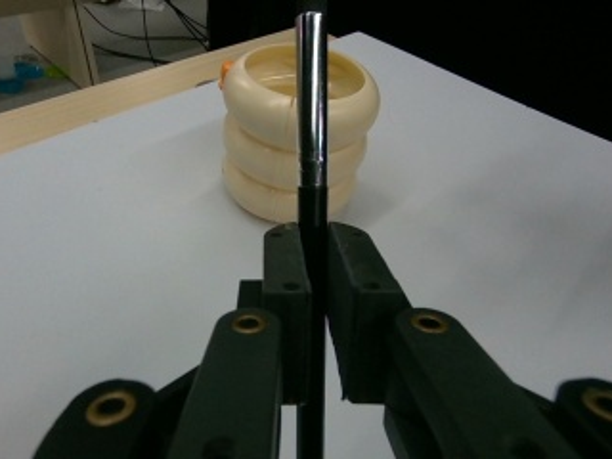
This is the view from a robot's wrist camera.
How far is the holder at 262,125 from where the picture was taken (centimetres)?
Roughly 24.6cm.
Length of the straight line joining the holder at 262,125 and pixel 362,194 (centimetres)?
Approximately 12.9cm.
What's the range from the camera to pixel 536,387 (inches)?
Depth: 9.8in.
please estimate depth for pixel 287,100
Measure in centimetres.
It's 23.8cm away.
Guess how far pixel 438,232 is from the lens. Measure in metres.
Close to 0.330m.
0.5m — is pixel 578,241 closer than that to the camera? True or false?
True.
